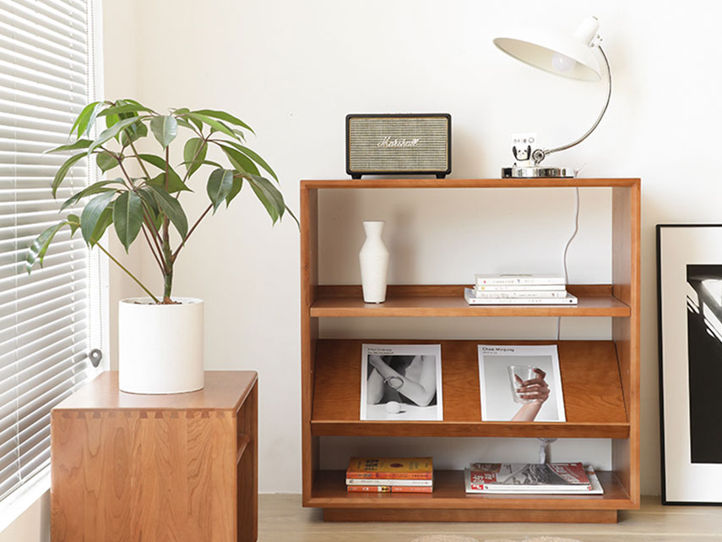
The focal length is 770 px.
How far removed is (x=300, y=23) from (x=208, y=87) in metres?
0.39

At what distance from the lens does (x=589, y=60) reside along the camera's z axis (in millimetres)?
2402

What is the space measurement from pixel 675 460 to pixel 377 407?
1034mm

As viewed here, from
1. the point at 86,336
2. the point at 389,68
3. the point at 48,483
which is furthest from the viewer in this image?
the point at 389,68

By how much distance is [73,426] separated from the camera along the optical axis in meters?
1.75

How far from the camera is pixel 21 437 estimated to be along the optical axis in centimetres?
187

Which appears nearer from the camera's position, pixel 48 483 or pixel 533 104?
pixel 48 483

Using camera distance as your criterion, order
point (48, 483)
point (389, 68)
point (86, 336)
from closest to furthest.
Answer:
point (48, 483)
point (86, 336)
point (389, 68)

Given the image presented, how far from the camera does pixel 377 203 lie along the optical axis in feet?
8.94

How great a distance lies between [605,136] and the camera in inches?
105

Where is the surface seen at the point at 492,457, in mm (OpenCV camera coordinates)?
(468, 660, 2742)

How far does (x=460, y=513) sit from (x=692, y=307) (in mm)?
1059

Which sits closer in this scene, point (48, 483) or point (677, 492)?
point (48, 483)

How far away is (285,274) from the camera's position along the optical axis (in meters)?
2.75

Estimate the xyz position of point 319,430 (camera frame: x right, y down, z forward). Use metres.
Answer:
(-0.13, 0.51, 2.47)

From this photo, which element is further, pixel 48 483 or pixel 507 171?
pixel 507 171

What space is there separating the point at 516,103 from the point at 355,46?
594 mm

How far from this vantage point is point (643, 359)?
2.71m

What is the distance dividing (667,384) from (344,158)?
136 cm

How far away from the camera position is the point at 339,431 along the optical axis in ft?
8.10

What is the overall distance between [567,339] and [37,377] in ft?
5.65

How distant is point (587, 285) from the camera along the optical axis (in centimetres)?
270

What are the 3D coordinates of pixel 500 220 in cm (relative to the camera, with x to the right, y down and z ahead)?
(49, -18, 271)
